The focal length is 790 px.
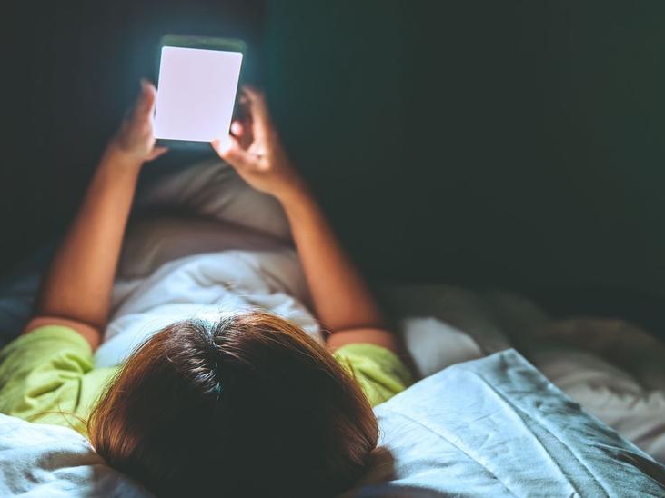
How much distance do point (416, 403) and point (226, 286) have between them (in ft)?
1.45

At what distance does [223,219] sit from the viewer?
4.17ft

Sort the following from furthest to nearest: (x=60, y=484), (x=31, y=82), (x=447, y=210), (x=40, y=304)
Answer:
(x=447, y=210) > (x=31, y=82) > (x=40, y=304) > (x=60, y=484)

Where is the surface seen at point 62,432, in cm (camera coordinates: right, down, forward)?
(-21, 15, 62)

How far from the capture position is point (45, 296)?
3.36ft

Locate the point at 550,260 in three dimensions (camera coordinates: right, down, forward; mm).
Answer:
(428, 22, 1540)

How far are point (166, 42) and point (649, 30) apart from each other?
84 centimetres

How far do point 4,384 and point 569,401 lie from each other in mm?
584

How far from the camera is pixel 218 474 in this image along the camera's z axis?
54 cm

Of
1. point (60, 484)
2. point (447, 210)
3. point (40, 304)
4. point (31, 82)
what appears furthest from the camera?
point (447, 210)

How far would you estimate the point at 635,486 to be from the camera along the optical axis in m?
0.59

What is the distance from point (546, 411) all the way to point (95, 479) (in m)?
0.38

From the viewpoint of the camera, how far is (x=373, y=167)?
5.08 feet

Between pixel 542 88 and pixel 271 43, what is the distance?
0.51 meters

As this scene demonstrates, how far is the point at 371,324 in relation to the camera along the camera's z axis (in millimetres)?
1063

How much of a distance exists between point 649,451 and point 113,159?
0.77 metres

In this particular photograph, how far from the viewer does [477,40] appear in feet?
4.84

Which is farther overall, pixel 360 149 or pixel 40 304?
pixel 360 149

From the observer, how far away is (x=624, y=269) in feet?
4.77

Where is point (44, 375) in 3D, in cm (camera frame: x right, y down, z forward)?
(-31, 13, 83)

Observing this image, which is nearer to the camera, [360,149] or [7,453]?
[7,453]

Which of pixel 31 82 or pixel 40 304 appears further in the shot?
pixel 31 82

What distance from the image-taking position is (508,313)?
4.18 feet
